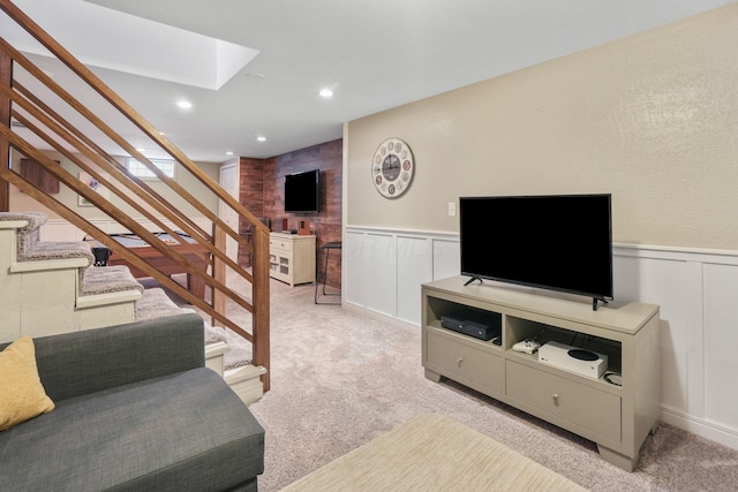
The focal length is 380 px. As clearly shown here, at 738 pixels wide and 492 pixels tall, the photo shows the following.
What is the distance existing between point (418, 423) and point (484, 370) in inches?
41.4

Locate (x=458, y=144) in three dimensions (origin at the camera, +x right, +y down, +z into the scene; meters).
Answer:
(0.76, -0.86, 3.20)

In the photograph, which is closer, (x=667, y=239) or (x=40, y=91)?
(x=667, y=239)

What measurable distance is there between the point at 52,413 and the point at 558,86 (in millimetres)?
3168

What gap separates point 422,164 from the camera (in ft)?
11.5

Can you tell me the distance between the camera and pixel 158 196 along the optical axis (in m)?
2.65

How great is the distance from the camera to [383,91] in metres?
3.24

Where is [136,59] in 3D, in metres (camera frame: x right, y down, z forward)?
(-1.81, -1.45, 2.92)

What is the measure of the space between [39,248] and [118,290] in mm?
540

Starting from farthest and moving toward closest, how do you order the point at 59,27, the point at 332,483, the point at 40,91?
the point at 40,91
the point at 59,27
the point at 332,483

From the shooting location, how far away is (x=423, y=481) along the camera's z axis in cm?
108

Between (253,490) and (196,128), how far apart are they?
466 cm

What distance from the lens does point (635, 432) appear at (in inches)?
66.7

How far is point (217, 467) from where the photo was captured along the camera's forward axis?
47.1 inches

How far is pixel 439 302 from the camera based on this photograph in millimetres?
2688

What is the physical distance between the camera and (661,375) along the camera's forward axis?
6.92 ft

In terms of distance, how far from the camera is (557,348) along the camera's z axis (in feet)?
6.76

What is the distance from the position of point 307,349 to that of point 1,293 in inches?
78.8

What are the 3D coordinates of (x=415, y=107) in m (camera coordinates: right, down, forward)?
(0.44, -1.31, 3.55)

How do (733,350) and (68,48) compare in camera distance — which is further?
(68,48)

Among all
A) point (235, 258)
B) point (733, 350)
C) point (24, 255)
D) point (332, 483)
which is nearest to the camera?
point (332, 483)

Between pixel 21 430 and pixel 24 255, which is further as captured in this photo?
pixel 24 255

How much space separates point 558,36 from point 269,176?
6057 millimetres
